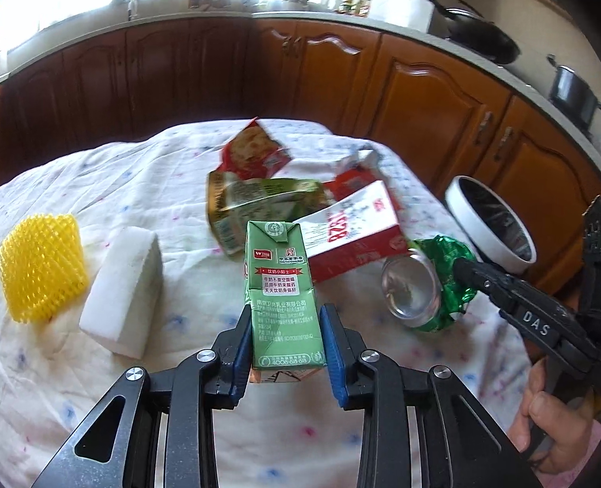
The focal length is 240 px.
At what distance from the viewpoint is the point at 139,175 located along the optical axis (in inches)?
9.15

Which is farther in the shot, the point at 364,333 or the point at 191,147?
the point at 191,147

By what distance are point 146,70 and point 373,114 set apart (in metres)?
1.124

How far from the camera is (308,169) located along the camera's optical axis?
29.2 cm

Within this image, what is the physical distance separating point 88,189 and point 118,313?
222 millimetres

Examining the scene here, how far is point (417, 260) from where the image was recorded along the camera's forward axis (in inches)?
6.26

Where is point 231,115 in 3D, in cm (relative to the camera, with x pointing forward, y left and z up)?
(136.2, 42.8, 82.5)

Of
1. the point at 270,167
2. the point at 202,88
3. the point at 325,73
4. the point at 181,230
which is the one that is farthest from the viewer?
the point at 202,88

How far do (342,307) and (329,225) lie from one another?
63 mm

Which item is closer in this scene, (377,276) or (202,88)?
(377,276)

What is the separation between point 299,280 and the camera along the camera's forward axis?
11.4cm

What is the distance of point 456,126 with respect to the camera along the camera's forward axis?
0.521 metres

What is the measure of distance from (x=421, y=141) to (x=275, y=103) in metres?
0.788

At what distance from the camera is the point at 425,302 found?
0.508 ft

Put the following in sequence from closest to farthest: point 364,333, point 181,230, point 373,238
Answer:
point 373,238
point 364,333
point 181,230

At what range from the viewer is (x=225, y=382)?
0.068 meters

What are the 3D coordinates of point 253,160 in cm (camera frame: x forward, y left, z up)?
(22.6, 4.5, 8.2)

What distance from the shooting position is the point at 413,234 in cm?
25.2

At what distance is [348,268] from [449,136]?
25.36 inches

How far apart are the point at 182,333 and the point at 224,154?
164 mm

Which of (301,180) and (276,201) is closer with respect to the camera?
(276,201)

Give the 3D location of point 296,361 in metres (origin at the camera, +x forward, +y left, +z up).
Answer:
(0.089, 0.001, -0.047)

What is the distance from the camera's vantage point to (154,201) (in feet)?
0.694
